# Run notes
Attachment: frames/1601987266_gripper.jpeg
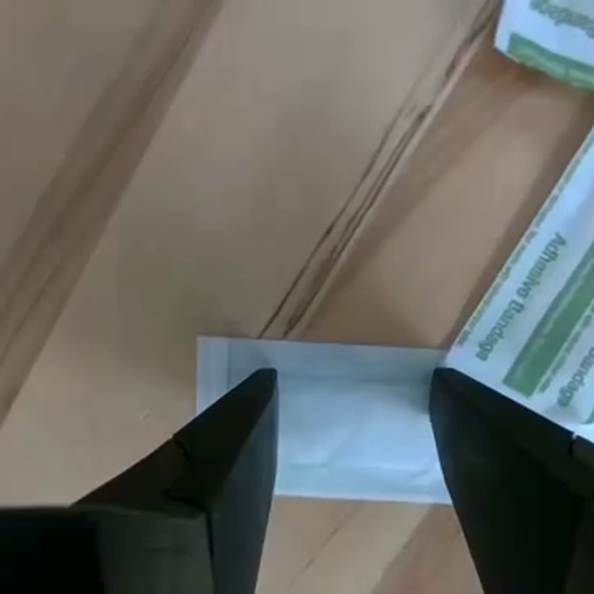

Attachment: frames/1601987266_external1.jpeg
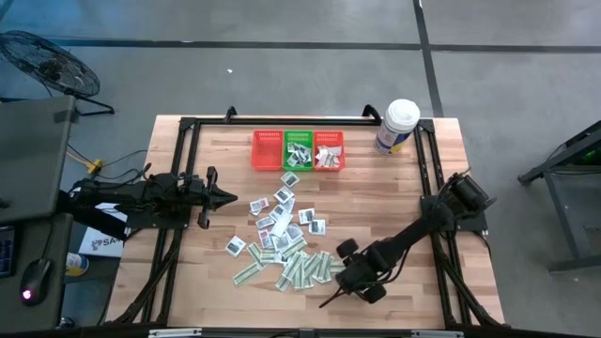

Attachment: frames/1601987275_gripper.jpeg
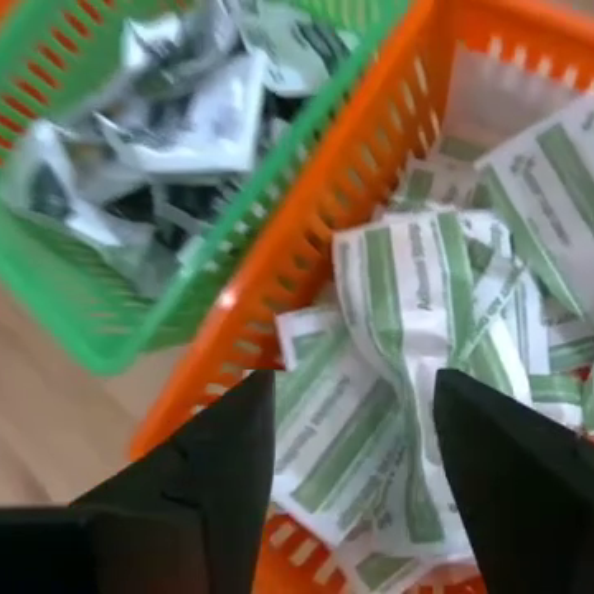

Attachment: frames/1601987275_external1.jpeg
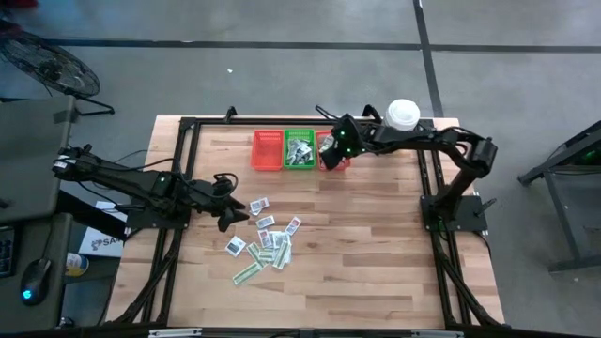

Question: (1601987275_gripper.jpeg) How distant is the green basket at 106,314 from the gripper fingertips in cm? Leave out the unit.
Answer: 9.0

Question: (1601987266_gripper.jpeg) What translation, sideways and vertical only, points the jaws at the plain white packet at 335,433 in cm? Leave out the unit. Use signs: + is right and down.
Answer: (-0.5, 1.1)

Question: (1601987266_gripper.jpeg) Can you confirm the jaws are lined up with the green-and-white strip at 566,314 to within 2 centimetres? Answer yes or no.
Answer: No

